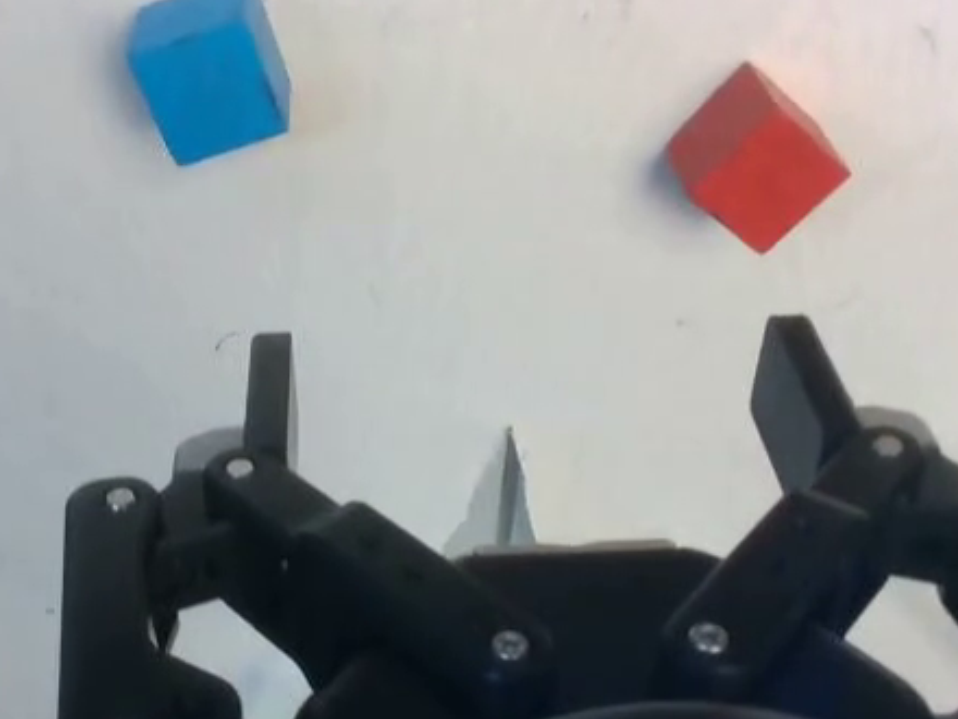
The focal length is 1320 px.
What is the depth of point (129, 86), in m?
0.571
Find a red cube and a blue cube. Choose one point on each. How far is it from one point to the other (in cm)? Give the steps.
Red cube: at (756, 155), depth ≈ 54.7 cm
Blue cube: at (212, 77), depth ≈ 51.5 cm
Offset across the image ≈ 22.1 cm
Depth offset = 54.7 − 51.5 = 3.2 cm
Straight-line distance = √(offset across the image² + depth offset²) = √(22.1² + 3.2²) = 22.3 cm
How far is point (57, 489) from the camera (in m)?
0.717
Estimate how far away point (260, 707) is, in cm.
82.7
